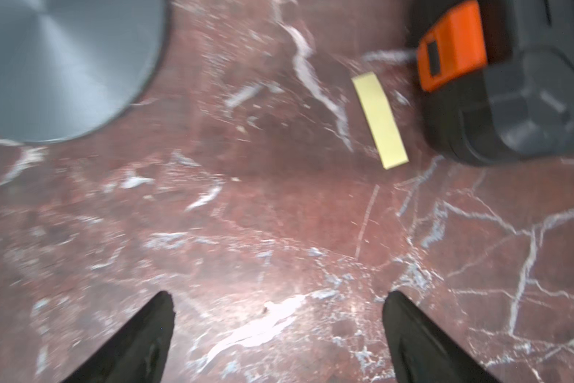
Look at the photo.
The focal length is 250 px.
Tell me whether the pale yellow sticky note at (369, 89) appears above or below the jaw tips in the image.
above
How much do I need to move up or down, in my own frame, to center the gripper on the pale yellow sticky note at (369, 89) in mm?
up: 46 mm
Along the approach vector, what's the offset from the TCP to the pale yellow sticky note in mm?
~150 mm
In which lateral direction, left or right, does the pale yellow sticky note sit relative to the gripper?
right
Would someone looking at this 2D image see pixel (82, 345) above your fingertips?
no
